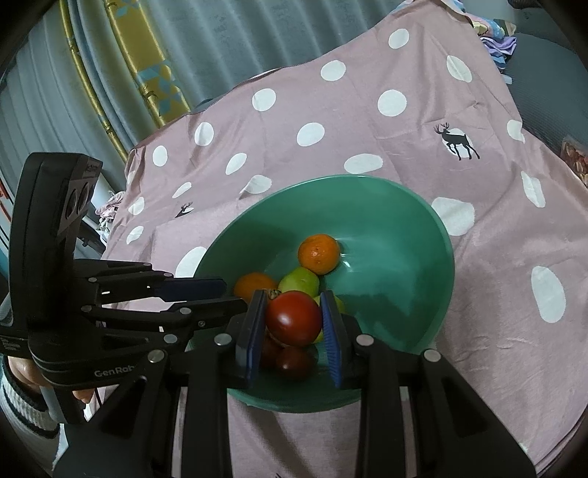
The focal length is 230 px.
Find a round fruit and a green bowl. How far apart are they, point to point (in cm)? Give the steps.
Round fruit: at (319, 253), depth: about 21.3 cm
Green bowl: at (393, 278), depth: about 19.3 cm
Offset in the image plane: about 7.1 cm
Depth offset = 21.3 - 19.3 = 2.0 cm
Total distance = sqrt(offset in the image plane^2 + depth offset^2) = sqrt(7.1^2 + 2.0^2) = 7.4 cm
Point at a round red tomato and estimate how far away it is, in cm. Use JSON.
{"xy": [293, 316], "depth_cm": 10.1}
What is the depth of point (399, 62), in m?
0.344
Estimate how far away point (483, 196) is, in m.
0.230
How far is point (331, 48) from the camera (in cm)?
70.5
